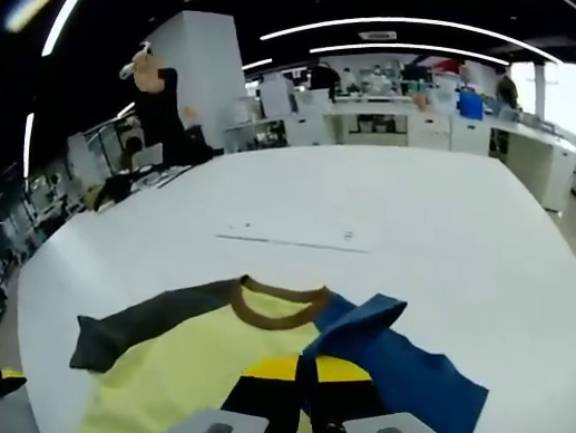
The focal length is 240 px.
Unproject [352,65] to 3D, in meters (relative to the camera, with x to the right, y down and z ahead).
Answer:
(1.543, -3.909, 4.982)

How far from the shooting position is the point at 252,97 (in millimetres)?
2423

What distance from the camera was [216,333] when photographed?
0.837 ft

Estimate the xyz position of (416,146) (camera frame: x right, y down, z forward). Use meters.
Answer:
(1.146, -0.670, 1.871)

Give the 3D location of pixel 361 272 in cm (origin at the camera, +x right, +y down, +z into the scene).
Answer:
(10.0, 7.6, 30.4)

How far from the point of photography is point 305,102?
2.183 meters

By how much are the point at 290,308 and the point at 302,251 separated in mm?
116

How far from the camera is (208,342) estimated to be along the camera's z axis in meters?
0.245

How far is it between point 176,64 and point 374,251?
3.110m

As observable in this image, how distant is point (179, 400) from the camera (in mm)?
178

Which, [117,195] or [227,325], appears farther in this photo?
[117,195]

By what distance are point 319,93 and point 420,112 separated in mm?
985

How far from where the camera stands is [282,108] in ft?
7.466

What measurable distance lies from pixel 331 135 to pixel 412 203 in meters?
2.137

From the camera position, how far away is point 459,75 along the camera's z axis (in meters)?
3.693

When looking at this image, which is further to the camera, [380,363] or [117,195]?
[117,195]

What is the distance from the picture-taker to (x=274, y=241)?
408 mm

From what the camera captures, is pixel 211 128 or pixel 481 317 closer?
pixel 481 317

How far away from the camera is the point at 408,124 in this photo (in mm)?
1812

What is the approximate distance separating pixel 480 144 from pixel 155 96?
260.5cm

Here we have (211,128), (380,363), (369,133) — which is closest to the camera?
(380,363)

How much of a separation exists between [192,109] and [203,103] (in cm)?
15.9

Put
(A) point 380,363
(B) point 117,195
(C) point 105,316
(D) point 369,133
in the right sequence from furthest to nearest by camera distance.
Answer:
(D) point 369,133
(B) point 117,195
(C) point 105,316
(A) point 380,363
